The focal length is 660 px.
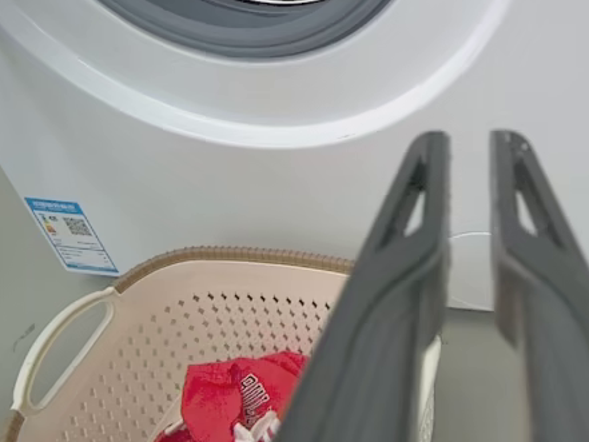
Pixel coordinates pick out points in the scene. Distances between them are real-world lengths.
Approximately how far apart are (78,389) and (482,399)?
35.0 cm

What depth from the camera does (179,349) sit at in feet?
2.317

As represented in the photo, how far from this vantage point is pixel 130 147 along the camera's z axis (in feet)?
2.197

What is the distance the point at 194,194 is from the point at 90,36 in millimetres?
173

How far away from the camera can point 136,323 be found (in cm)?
65.8

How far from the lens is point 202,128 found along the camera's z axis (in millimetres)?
627

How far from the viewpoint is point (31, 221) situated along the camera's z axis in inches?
39.79

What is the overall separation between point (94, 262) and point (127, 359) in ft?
0.676

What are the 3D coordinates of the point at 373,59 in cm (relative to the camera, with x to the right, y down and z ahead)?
(6.0, -13.0, 52.2)

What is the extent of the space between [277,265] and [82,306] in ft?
0.521

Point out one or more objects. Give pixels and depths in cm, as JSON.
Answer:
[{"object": "machine", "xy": [274, 162], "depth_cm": 61.6}]

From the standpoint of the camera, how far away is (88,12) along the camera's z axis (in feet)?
1.962

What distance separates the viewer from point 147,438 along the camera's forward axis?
683mm

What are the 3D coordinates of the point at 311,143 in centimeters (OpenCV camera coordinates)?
(1.3, -6.8, 58.6)

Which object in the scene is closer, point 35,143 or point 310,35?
point 310,35

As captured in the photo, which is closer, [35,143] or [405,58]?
[405,58]

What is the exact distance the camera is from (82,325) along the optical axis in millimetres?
827
